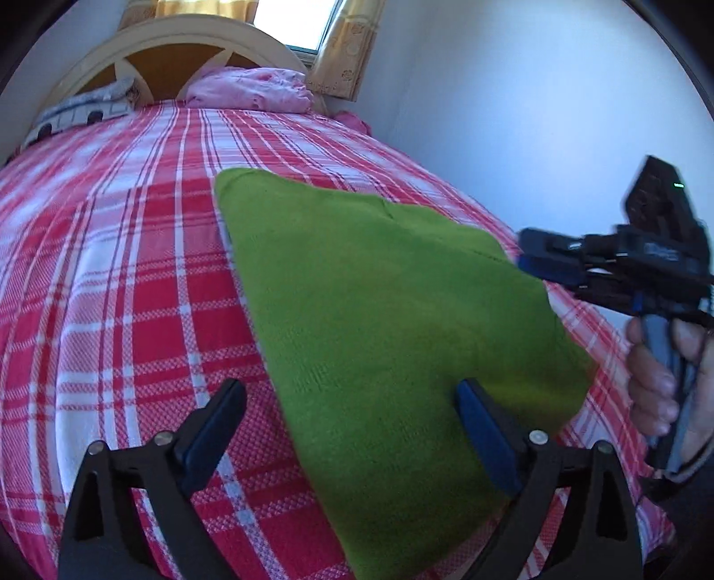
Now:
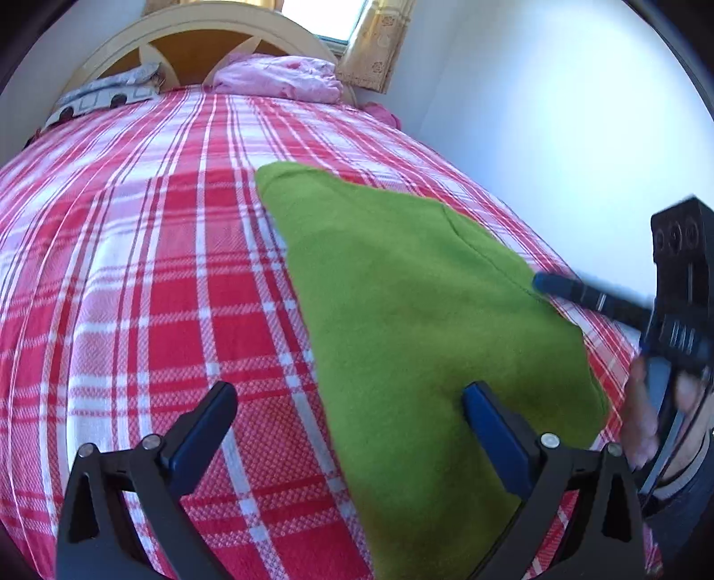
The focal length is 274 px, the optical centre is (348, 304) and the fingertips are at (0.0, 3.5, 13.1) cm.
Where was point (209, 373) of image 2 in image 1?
[191, 362]
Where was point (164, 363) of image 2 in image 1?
[147, 356]
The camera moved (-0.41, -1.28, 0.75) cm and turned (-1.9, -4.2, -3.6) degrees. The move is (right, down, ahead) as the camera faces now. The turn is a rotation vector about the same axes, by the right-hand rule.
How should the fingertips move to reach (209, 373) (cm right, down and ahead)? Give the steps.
Match in image 1: (191, 362)
Lens distortion: large, but it has little effect on this depth
With the camera's turn undone = (191, 362) rotated by (1.9, 4.2, 3.6) degrees = (215, 342)
Parallax in y = 342 − 373 = -31 px
Pixels from centre = 342 − 304 = 38 px
Depth = (focal length × move down − pixels from centre × move ahead) / parallax = (274 × (-1.28) − 38 × 0.75) / (-31) = (-350.72 − 28.5) / (-31) = -379.22 / (-31) = 12.2 cm
Right of the camera ≈ -7.0 cm
Down from the camera ≈ 3.5 cm
Offset = (right, down, depth) − fingertips = (-7.0, 3.5, 12.2) − (0.0, 3.5, 13.1) = (-7.0, 0.0, -0.9) cm
Would closing now pinch that exact spot? no
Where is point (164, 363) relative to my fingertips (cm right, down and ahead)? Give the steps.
Match in image 1: (147, 356)
Lens distortion: too large to triangulate
Depth by eye ≈ 11.1 cm
Right of the camera ≈ -9.1 cm
Down from the camera ≈ 2.9 cm
Offset = (right, down, depth) − fingertips = (-9.1, 2.9, 11.1) − (0.0, 3.5, 13.1) = (-9.1, -0.6, -2.0) cm
Would closing now pinch that exact spot? no
